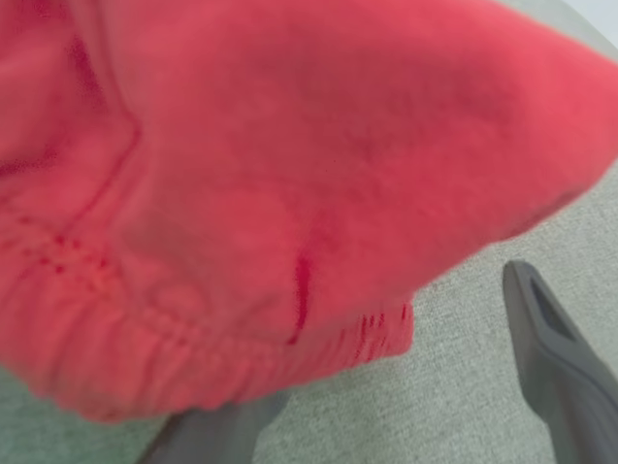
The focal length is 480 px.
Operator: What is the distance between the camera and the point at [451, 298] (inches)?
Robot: 6.2 inches
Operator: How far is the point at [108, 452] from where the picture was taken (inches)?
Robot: 4.1 inches
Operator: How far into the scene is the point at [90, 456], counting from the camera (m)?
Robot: 0.103 meters
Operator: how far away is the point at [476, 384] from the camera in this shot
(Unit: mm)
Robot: 144 millimeters
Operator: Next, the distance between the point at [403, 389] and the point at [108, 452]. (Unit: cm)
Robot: 7.6 centimeters
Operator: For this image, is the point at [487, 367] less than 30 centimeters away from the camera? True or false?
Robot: true
